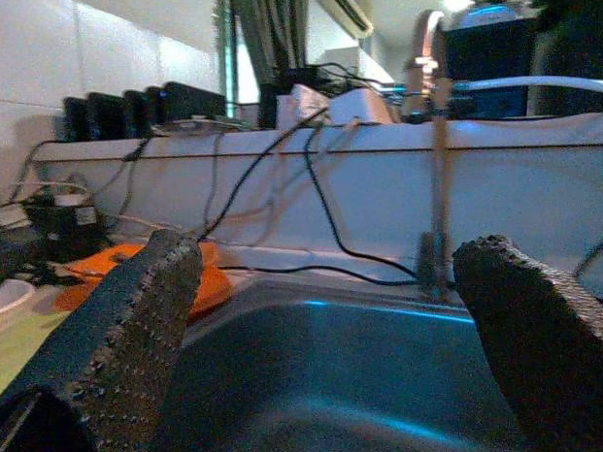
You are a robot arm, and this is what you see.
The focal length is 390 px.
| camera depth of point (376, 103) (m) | 0.541 |
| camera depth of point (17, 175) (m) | 0.879 |
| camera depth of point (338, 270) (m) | 0.614 |
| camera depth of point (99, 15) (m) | 1.026 |
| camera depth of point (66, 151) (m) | 0.857 |
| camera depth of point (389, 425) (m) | 0.506 |
